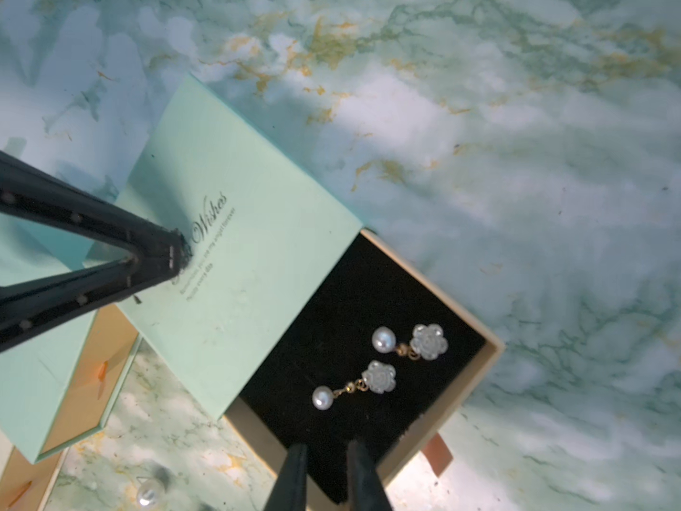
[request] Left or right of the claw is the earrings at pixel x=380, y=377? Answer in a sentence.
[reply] The earrings at pixel x=380, y=377 is positioned to the gripper's right.
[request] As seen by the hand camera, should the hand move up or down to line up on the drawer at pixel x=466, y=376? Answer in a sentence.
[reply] Aiming the end effector at the drawer at pixel x=466, y=376 requires, in the camera image, a move up.
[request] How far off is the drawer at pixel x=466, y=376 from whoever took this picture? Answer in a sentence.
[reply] The camera sees the drawer at pixel x=466, y=376 at a depth of 0.103 metres.
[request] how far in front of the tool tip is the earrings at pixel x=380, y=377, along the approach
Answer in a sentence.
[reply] The approach-axis offset between the TCP and the earrings at pixel x=380, y=377 is 0.026 metres.
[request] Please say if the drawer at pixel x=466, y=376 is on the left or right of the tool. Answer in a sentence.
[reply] To bring the tool in line with the drawer at pixel x=466, y=376, nudge it right.
